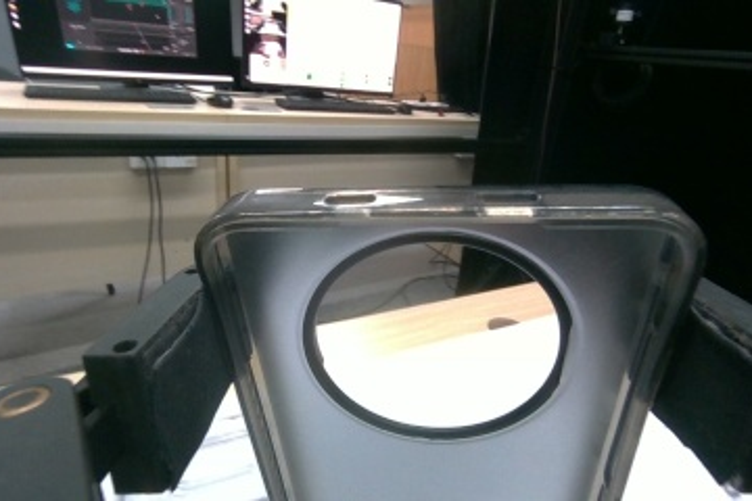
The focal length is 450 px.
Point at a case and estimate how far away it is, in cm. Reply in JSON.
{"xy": [604, 245], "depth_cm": 6.9}
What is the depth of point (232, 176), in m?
1.412
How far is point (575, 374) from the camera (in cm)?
7.9
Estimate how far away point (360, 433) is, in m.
0.088
